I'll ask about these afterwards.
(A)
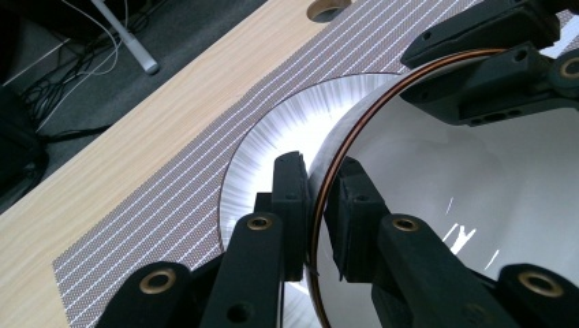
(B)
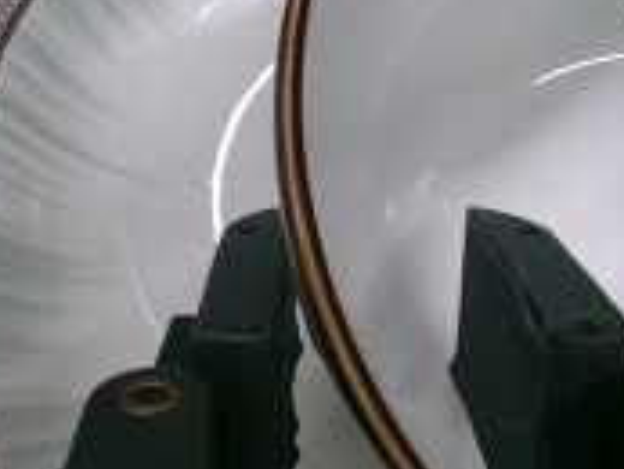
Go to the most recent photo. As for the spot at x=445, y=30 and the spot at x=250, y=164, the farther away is the spot at x=250, y=164.
